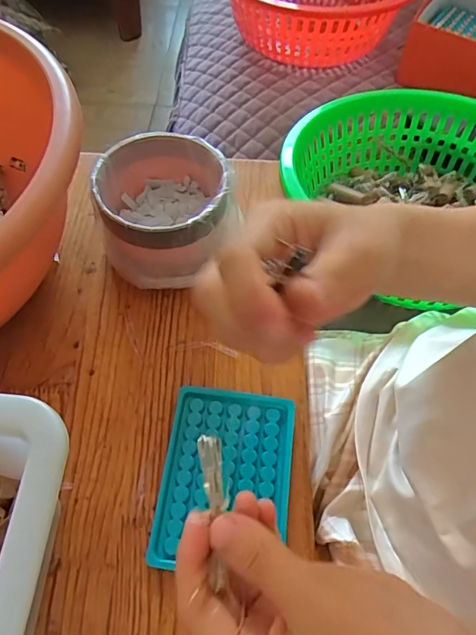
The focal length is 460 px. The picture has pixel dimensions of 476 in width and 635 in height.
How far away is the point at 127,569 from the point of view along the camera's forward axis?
320mm

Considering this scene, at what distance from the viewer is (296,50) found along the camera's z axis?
2.384 feet

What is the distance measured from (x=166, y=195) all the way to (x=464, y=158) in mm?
409

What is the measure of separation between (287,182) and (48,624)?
442mm

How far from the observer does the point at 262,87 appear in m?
0.711

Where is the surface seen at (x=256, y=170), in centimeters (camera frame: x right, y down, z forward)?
(2.1, -16.5, 51.5)

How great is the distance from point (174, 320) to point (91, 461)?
139 mm

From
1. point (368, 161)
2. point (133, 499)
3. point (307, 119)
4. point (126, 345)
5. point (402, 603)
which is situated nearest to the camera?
point (402, 603)

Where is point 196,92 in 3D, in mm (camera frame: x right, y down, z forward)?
(-68, -362, 739)

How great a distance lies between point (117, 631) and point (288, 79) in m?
0.723

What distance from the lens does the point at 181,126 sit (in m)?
0.723

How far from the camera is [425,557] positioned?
12.32 inches

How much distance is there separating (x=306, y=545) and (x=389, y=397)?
0.425 ft

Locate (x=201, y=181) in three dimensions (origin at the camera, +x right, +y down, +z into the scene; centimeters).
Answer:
(-3.6, -13.3, 45.1)

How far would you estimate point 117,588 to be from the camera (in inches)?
12.34

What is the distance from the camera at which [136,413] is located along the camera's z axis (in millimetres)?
375

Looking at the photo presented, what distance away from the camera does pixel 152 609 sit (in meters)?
0.309

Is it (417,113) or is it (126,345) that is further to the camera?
(417,113)

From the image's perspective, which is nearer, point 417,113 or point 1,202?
point 1,202

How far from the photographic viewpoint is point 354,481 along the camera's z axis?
1.204 ft

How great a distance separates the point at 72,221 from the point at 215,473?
350 millimetres

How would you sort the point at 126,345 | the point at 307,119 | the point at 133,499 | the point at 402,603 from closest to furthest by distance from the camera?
the point at 402,603
the point at 133,499
the point at 126,345
the point at 307,119

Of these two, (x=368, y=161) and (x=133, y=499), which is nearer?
(x=133, y=499)
